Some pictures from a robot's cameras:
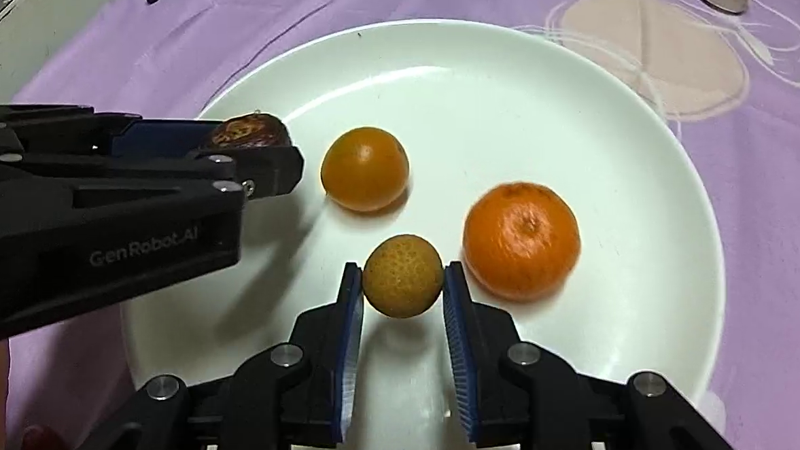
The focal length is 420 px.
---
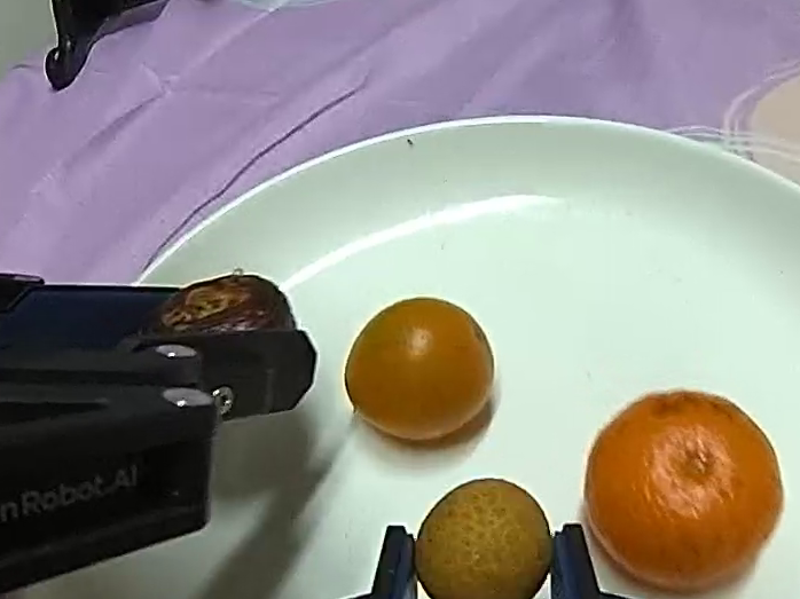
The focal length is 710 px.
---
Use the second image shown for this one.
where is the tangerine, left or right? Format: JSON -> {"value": "right"}
